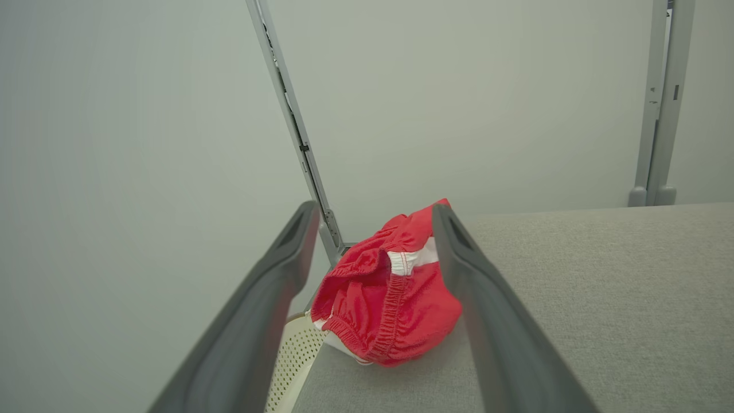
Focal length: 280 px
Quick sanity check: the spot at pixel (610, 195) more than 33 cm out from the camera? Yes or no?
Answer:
yes
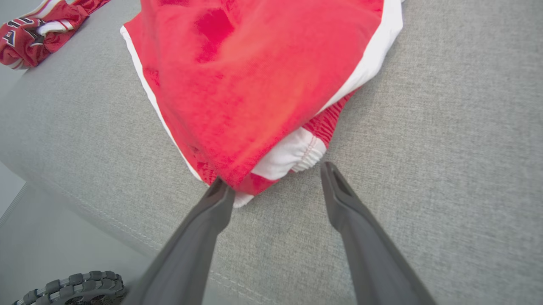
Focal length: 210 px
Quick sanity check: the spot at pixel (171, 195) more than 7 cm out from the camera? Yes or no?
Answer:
yes
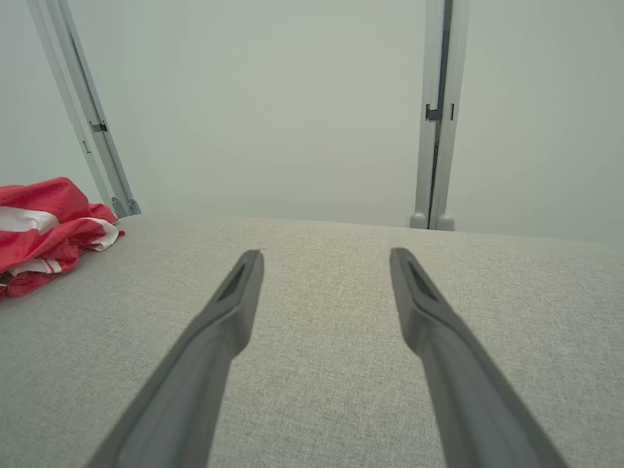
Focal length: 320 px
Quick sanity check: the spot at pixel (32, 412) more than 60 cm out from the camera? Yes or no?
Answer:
no
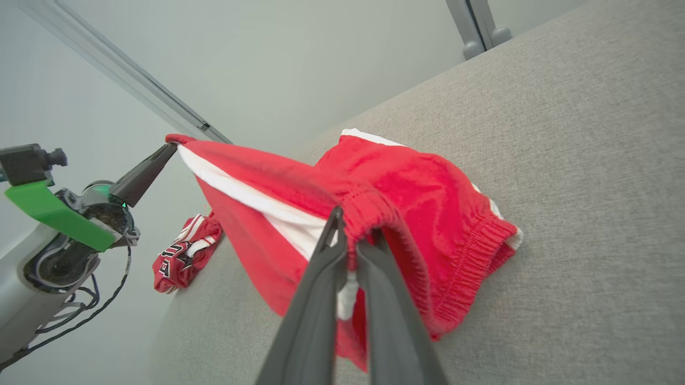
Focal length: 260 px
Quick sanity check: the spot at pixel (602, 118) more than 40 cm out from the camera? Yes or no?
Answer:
no
